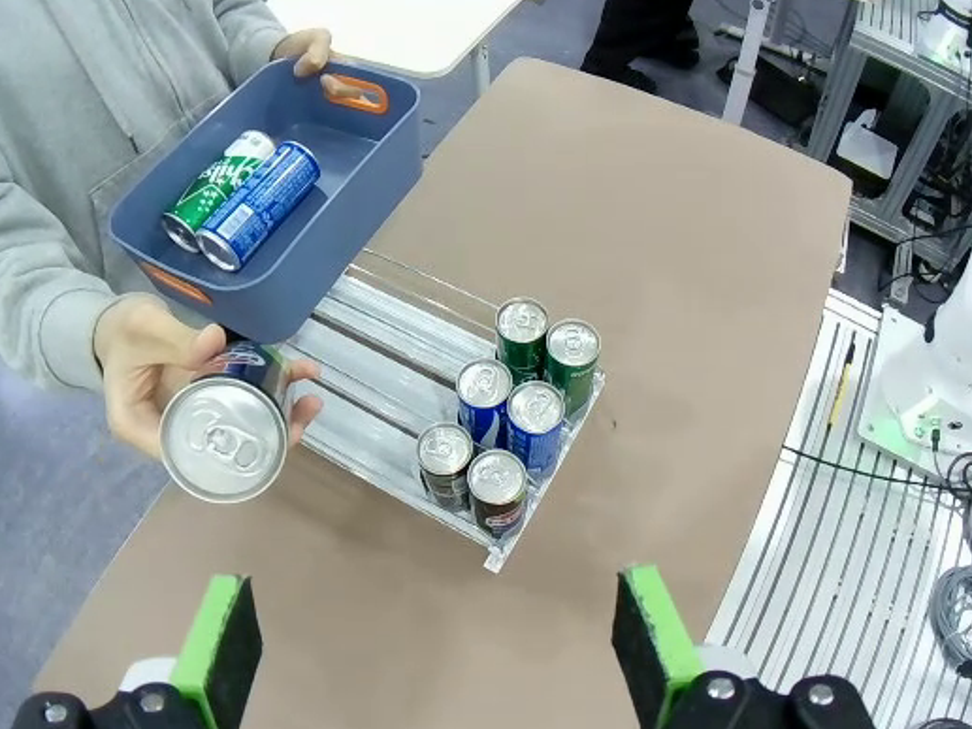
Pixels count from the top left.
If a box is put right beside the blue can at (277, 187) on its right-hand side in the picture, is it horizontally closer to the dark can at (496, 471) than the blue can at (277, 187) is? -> yes
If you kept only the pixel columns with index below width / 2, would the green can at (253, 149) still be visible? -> yes
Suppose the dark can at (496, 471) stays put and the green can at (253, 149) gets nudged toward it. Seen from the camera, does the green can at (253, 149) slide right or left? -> right
